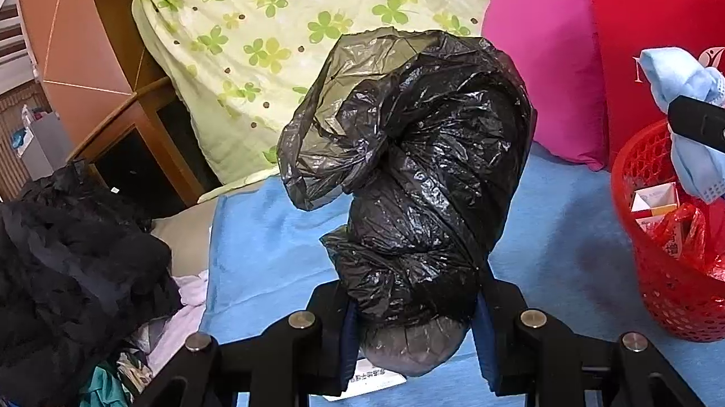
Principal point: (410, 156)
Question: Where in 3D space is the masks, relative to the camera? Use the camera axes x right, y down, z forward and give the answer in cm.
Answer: 13.5, -0.2, 12.1

